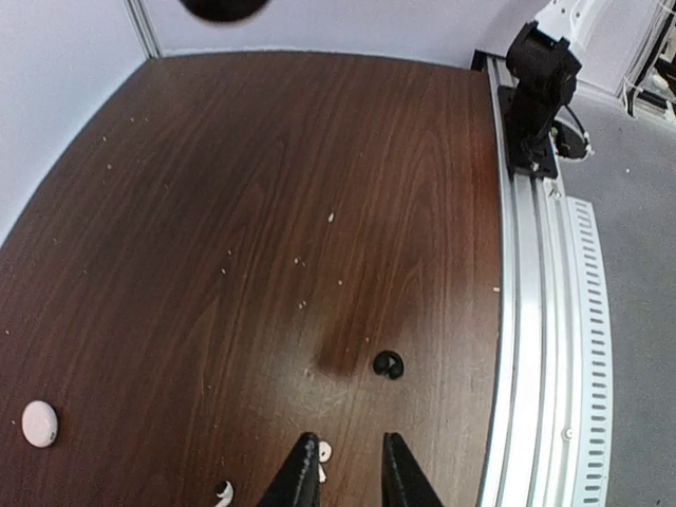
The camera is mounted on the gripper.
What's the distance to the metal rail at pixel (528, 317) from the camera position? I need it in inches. 12.3in
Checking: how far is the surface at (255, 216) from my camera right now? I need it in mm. 378mm
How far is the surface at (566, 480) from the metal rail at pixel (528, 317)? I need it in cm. 16.0cm
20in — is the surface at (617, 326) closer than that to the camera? yep
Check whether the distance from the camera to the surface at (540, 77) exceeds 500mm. nope
